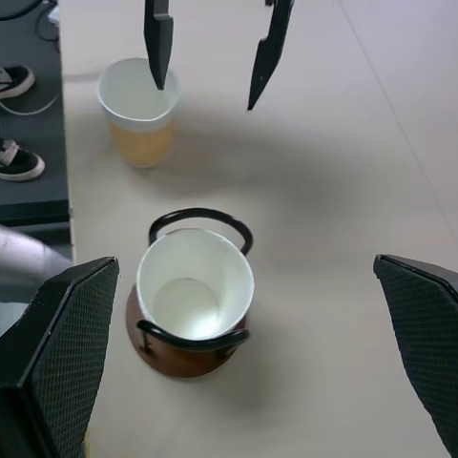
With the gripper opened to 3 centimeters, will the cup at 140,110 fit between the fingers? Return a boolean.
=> False
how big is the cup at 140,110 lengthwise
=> 10.1 centimeters.
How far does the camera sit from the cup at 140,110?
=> 36.7 centimeters.
